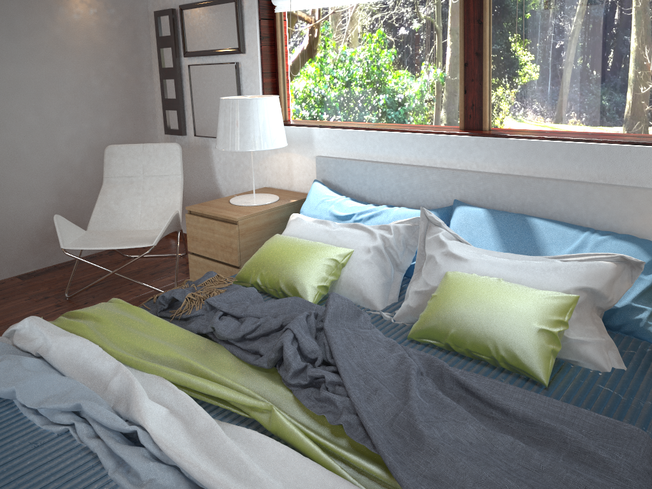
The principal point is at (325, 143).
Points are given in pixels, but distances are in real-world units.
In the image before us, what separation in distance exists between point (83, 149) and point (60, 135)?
184 millimetres

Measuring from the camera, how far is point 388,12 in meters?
2.96

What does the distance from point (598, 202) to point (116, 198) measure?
277 centimetres

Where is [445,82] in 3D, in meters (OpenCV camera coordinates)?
(0.60, -0.31, 2.79)

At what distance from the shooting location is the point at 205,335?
6.57ft

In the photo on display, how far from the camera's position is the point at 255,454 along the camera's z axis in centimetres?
131

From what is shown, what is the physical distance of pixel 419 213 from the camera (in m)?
2.59

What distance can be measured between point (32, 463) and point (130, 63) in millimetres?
3106

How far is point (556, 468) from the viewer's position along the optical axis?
110cm

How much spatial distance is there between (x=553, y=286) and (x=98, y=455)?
1.41m

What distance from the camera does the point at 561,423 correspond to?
1293mm

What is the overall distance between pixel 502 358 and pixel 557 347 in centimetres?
16

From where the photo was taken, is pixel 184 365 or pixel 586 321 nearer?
pixel 184 365

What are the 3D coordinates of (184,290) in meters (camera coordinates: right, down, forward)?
(-0.55, 0.57, 2.14)

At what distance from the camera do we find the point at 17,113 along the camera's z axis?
138 inches

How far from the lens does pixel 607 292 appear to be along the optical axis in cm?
186

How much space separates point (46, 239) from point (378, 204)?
2278 millimetres

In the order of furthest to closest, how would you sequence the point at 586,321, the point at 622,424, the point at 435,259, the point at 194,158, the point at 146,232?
the point at 194,158 → the point at 146,232 → the point at 435,259 → the point at 586,321 → the point at 622,424

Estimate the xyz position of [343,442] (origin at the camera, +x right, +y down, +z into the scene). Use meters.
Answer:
(0.04, 0.71, 1.32)

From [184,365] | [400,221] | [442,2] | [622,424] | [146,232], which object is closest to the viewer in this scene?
[622,424]

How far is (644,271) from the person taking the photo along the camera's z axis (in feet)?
6.46

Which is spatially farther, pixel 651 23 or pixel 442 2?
pixel 442 2

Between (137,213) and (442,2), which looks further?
(137,213)
